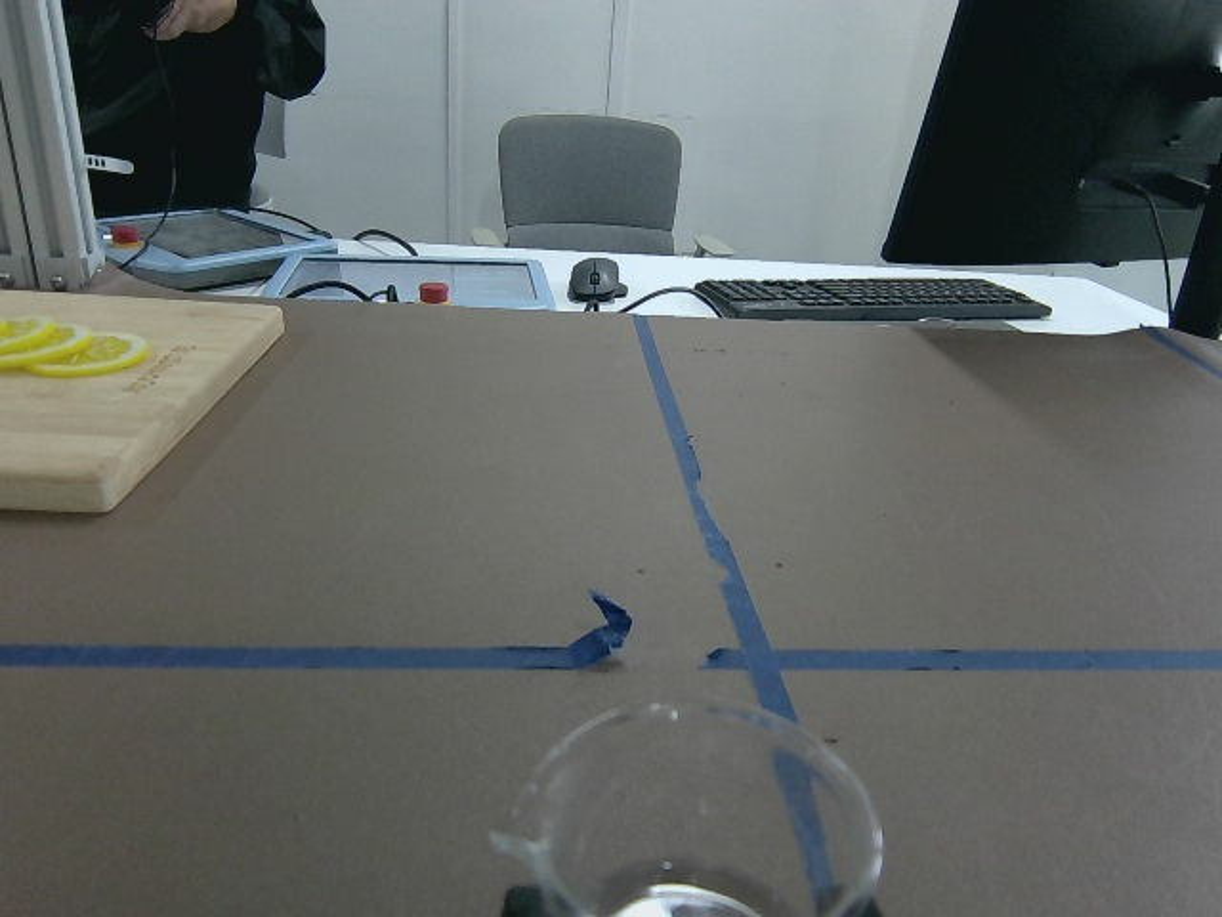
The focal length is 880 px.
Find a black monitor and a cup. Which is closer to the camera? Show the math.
Black monitor: pixel (1072, 128), depth ≈ 71.2 cm
Cup: pixel (673, 810), depth ≈ 21.9 cm
Comparison: 21.9 < 71.2
Closer: cup
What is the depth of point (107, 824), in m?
0.214
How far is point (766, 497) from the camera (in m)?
0.398
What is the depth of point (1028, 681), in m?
0.291
